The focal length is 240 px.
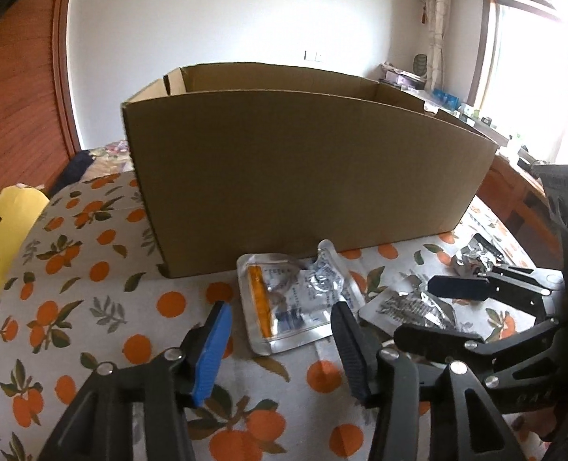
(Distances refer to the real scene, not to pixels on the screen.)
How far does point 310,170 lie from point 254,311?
0.284ft

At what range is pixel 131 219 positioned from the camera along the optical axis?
0.660 ft

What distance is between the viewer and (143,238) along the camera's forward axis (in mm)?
185

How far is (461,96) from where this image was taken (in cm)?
129.0

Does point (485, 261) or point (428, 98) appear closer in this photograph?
point (485, 261)

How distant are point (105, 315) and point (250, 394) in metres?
0.112

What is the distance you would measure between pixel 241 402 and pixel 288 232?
0.355 ft

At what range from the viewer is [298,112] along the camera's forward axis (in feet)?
0.335

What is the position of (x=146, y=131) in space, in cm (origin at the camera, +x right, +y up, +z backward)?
(-5.9, 4.4, -8.6)

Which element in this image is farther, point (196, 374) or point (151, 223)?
point (151, 223)

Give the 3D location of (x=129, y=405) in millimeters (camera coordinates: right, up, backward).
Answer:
(-54, -60, -54)

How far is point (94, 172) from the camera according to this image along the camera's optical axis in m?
0.659

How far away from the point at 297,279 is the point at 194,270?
72 millimetres

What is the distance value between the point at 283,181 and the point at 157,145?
0.220ft

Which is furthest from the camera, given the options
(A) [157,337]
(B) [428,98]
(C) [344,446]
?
(B) [428,98]

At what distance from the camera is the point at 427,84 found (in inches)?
57.91

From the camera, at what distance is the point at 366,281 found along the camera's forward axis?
17.7 cm

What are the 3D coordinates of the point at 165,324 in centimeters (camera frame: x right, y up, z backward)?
(-7.5, -5.9, -13.3)

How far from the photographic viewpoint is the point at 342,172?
0.445 ft

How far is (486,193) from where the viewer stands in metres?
1.016

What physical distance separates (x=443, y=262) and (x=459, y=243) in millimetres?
55

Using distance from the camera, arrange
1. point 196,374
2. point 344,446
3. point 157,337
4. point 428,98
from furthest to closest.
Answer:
point 428,98, point 157,337, point 344,446, point 196,374

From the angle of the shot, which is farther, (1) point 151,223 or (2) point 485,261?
(2) point 485,261
